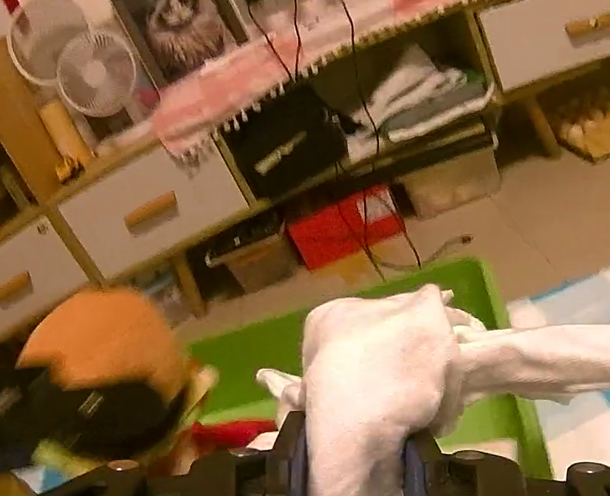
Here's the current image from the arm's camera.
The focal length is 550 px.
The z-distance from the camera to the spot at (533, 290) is 82.4 cm.
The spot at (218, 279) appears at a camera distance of 124.6 cm.
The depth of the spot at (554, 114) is 114.2 cm.
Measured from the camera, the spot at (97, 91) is 107.4 cm away.
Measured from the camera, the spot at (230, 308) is 120.0 cm away.
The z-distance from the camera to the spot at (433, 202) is 112.1 cm.
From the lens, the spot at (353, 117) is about 108.0 cm away.
